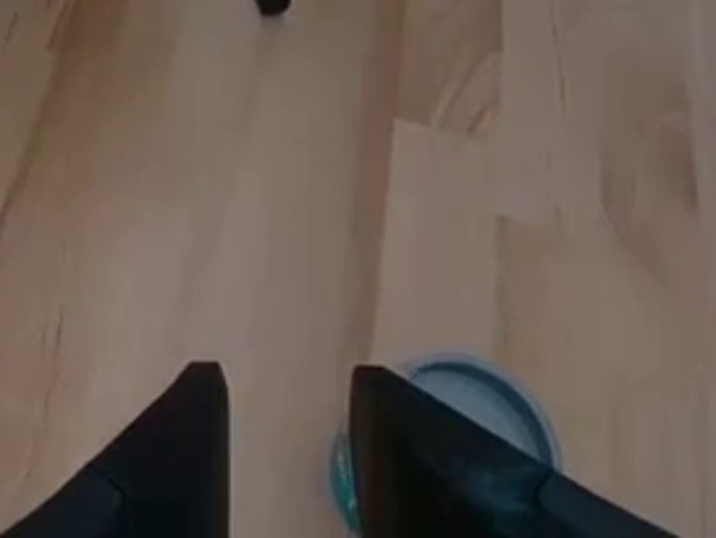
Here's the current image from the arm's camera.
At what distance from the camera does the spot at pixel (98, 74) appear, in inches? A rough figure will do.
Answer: 13 inches
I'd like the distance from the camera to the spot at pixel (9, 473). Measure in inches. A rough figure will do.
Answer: 10 inches
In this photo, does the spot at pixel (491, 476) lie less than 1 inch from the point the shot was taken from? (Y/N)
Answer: N
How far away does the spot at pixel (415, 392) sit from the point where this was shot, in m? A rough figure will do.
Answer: 0.10 metres
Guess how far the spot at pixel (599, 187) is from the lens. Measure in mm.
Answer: 378 millimetres
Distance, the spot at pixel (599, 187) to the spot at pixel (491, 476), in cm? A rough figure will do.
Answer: 32 centimetres
